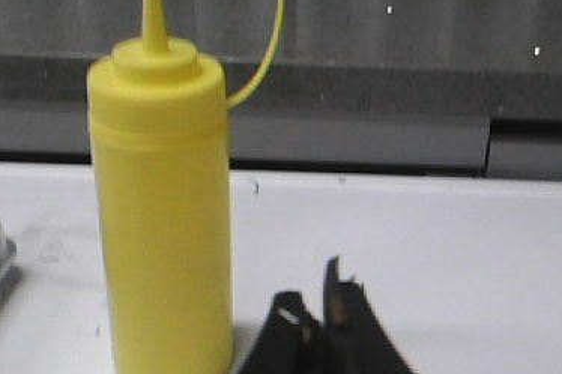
Prompt: If the camera pans right, does the bottle seen at (158,102) leave the frame later or earlier than whatever is at the centre right now?
Response: earlier

Prompt: A hand reaching in from which edge of the photo is less likely to knock the bottle seen at (158,102), right or left?
Response: right

